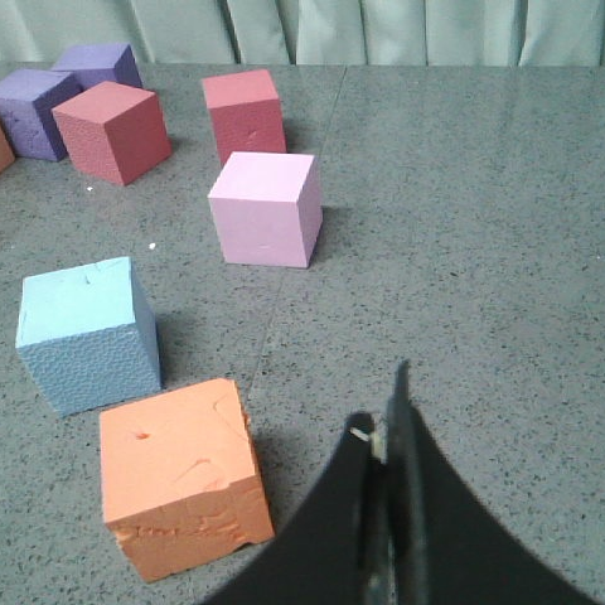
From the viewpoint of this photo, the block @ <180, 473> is 27 cm away.
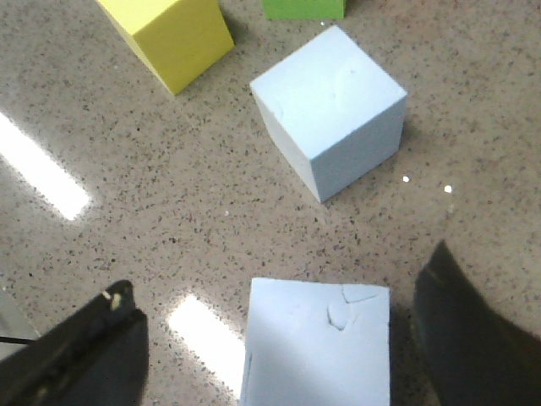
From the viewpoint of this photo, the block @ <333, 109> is 21 cm away.
